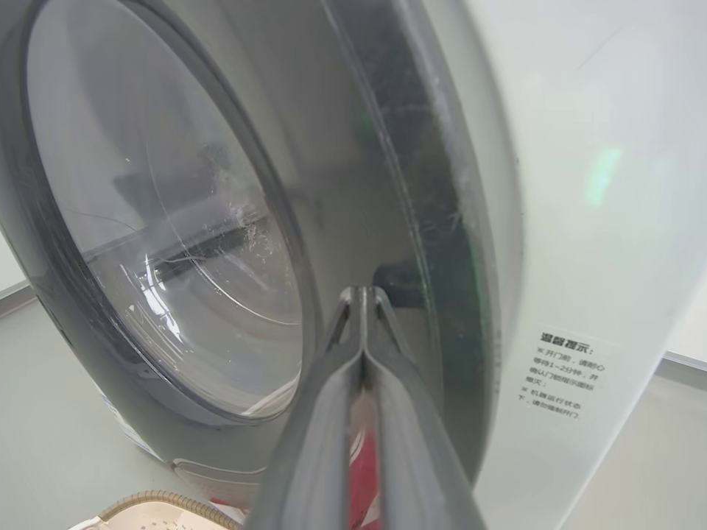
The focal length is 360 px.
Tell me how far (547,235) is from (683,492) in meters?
0.718

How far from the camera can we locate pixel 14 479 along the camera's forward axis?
1.633 ft

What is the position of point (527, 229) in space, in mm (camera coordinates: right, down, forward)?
(55, -11, 117)

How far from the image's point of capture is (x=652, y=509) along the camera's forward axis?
1.716 ft

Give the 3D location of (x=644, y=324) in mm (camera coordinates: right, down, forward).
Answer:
(94, 19, 117)

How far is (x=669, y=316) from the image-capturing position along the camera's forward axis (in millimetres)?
113

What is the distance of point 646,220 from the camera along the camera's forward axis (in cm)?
10.3

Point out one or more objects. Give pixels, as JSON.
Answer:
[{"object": "washing machine door", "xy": [172, 243]}]

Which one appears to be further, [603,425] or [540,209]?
[603,425]

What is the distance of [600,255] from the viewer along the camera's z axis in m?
0.113

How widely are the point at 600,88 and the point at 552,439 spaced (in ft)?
0.440

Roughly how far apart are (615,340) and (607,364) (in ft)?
0.036

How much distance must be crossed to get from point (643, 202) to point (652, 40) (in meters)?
0.041

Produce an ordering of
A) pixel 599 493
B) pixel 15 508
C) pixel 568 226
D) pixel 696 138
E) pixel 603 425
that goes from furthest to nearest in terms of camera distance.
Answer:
1. pixel 599 493
2. pixel 15 508
3. pixel 603 425
4. pixel 568 226
5. pixel 696 138

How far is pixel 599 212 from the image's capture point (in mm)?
108

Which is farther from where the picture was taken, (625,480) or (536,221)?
(625,480)

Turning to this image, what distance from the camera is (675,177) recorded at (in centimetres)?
9.6

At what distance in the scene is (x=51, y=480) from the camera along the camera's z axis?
1.648 feet
